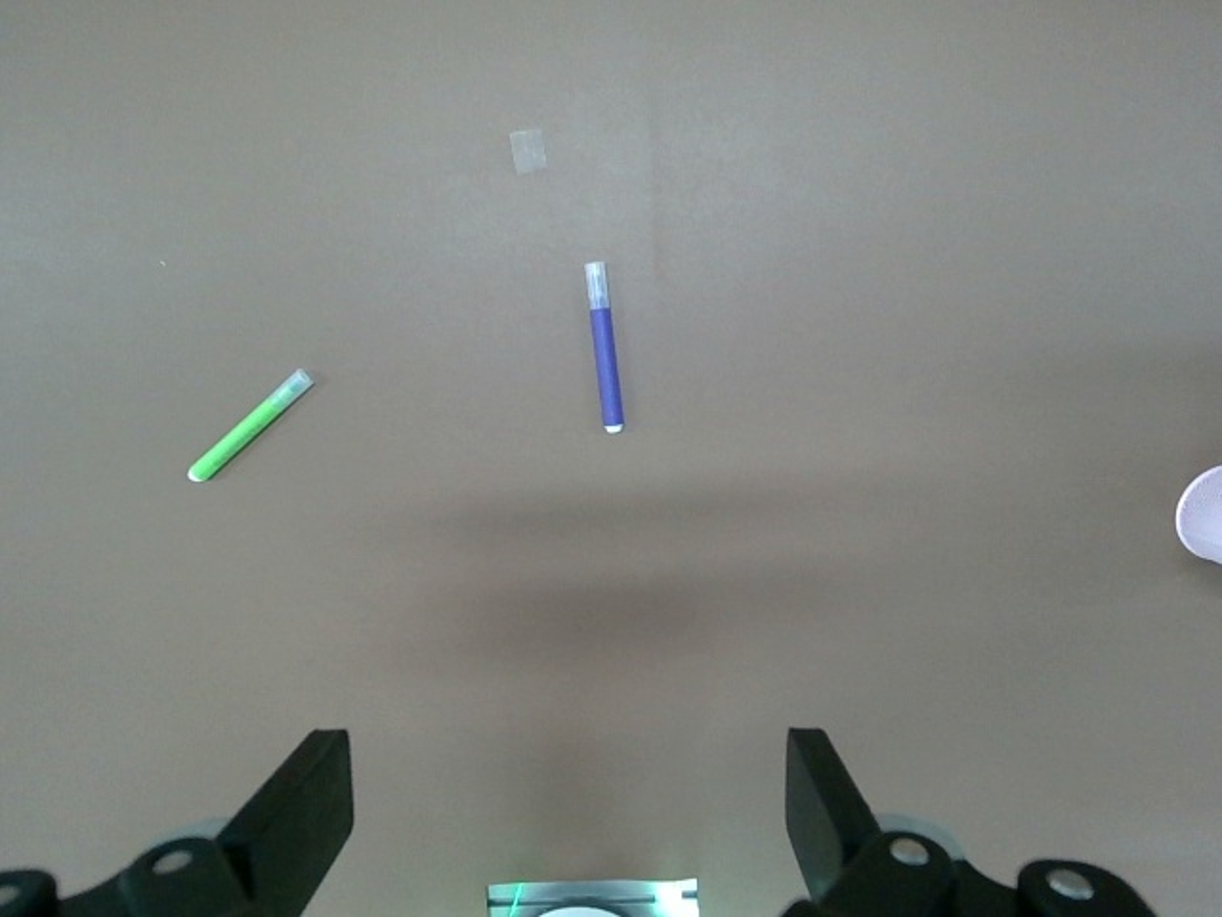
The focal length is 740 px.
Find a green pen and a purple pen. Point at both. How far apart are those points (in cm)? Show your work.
Green pen: at (294, 386), depth ≈ 59.2 cm
Purple pen: at (596, 272), depth ≈ 56.6 cm
Offset across the image ≈ 25.7 cm
Depth offset = 59.2 - 56.6 = 2.6 cm
Distance = √(offset across the image² + depth offset²) = √(25.7² + 2.6²) = 25.8 cm
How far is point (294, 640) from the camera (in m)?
0.644
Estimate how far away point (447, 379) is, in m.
0.591
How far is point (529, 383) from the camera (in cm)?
58.9
